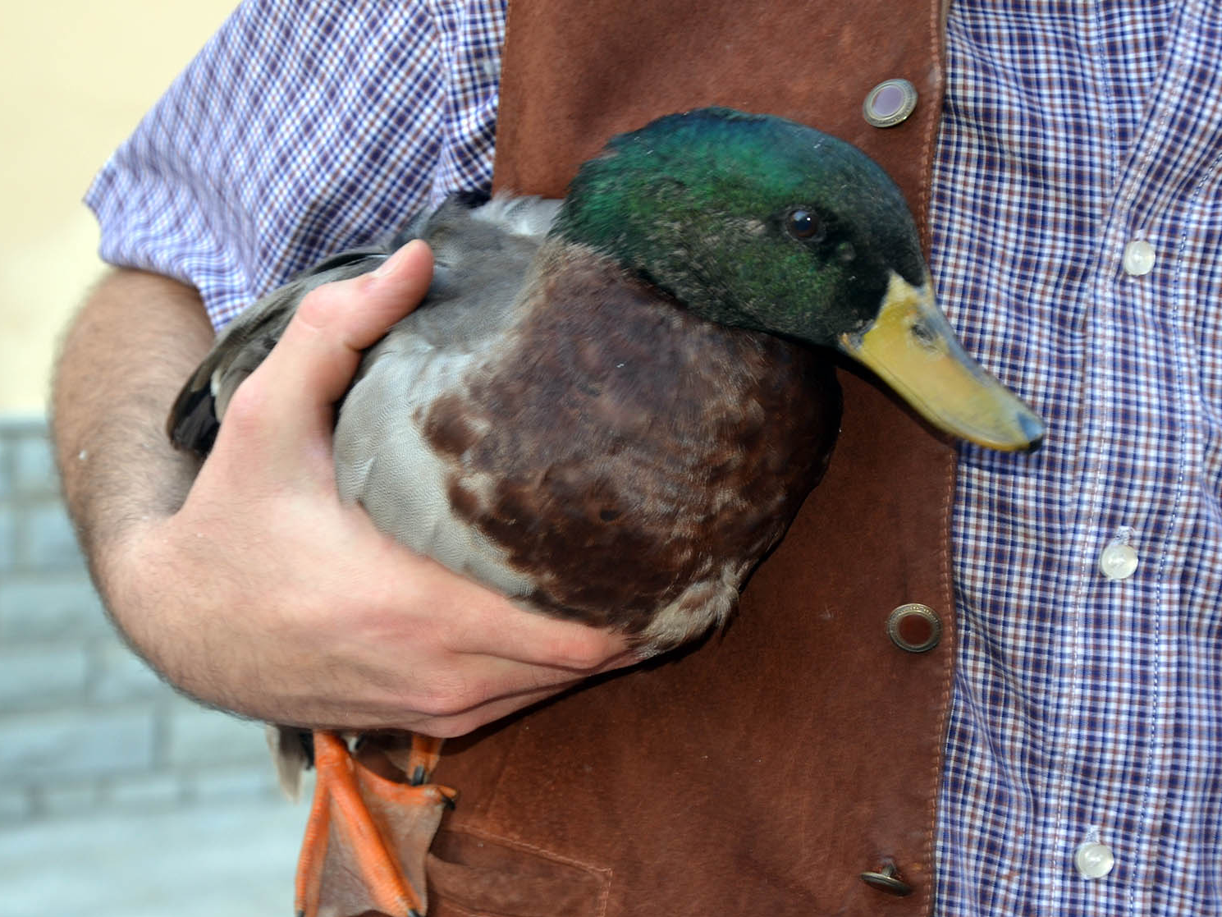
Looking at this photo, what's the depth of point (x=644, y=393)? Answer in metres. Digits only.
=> 0.606
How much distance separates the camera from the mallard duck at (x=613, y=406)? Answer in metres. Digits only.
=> 0.605
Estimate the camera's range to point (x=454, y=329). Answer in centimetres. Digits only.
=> 64.1
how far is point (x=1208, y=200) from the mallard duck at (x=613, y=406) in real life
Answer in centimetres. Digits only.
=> 17.6
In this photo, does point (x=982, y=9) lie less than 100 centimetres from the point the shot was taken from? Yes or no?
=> Yes
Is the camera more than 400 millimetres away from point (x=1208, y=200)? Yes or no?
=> Yes
